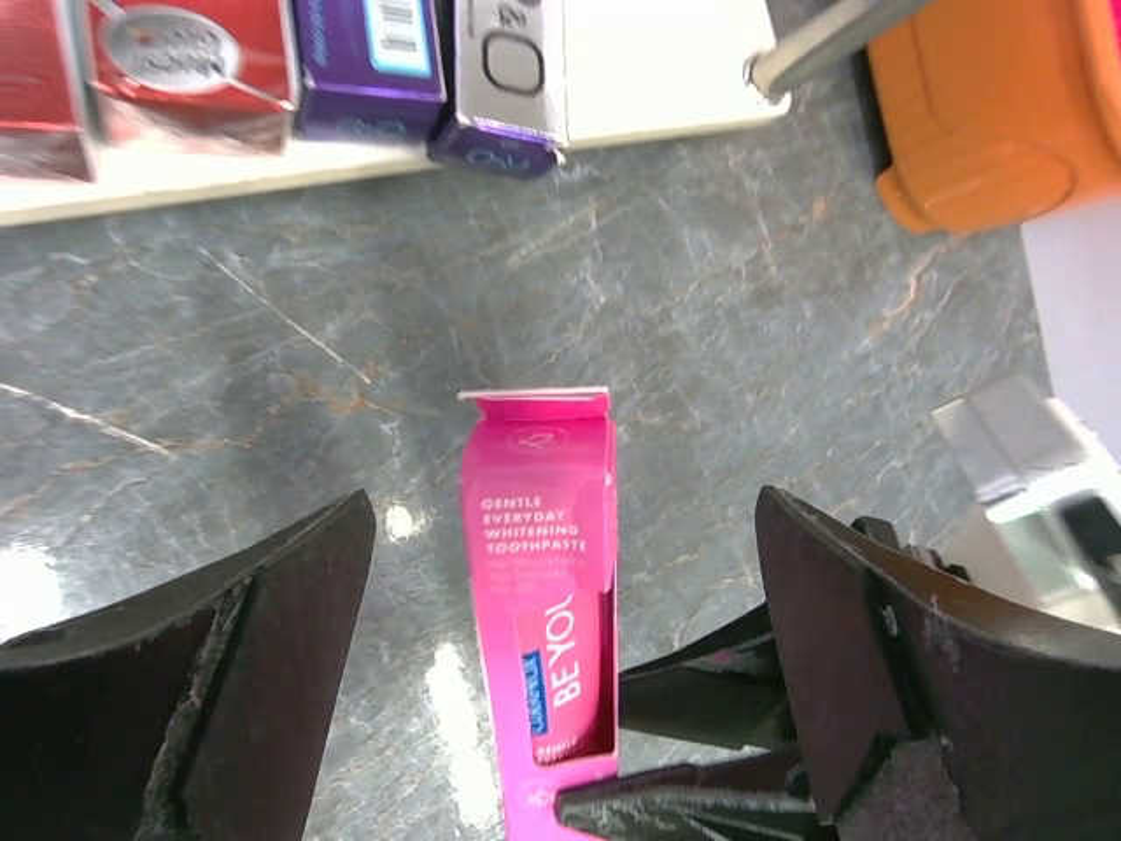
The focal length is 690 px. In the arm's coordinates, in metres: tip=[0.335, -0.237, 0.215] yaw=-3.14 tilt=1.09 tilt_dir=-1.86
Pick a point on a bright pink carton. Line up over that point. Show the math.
Bright pink carton: at (538, 503)
Spot straight below the gripper: (504, 510)
Error right in the picture ≈ 0.008 m
Error up in the picture ≈ 0.002 m
Picture right, in the arm's axes = (cos(yaw), sin(yaw)) = (cos(-3.14), sin(-3.14)) = (-1.000, -0.002)
Picture up, in the arm's axes = (-sin(yaw), cos(yaw)) = (0.002, -1.000)
Move = error right × picture right + error up × picture up = 0.008 × (-1.000, -0.002) + 0.002 × (0.002, -1.000) = (-0.008, -0.002) m
New position = tip + move = (0.335, -0.237) + (-0.008, -0.002) = (0.327, -0.239) m
Distance to move = √((-0.008)² + (-0.002)²) = 0.008 m
Lined up to begin with (within 0.02 m)? 0.008 < 0.02, so yes
